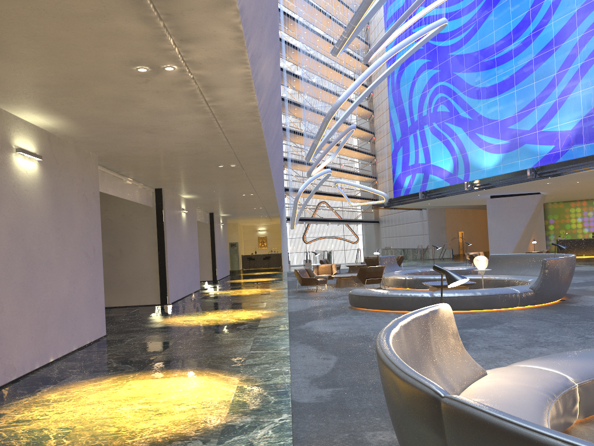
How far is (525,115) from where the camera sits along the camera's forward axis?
27.8 meters

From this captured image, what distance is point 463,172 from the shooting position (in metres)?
33.0

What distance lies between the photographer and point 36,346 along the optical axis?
7.10 m

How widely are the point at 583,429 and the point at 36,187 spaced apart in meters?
7.17

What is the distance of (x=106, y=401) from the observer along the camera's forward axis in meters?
5.36

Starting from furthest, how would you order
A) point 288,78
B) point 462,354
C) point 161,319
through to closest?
point 288,78 → point 161,319 → point 462,354

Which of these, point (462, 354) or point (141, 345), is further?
point (141, 345)

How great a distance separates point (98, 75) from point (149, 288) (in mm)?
10467

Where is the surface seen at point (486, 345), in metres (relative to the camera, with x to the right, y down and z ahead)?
(2.64, 1.69, 7.15)

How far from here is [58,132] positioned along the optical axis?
8.03m

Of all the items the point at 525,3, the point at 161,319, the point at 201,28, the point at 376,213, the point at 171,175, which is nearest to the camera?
the point at 201,28

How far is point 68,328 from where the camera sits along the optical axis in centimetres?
814

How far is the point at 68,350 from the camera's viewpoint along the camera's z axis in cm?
811

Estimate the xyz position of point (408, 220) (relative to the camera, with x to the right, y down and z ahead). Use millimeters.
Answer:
(10947, -247, 50706)

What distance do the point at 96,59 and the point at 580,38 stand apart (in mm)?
25497

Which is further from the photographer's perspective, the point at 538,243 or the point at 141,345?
the point at 538,243

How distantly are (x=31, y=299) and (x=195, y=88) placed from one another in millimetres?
3676

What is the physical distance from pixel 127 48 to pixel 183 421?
3.49 meters

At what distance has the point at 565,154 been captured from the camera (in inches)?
1000

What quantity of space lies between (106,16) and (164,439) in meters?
3.47

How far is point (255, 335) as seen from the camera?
906 centimetres

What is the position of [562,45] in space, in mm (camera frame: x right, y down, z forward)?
(12875, -8559, 25417)

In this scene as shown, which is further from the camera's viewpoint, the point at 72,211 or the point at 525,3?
the point at 525,3
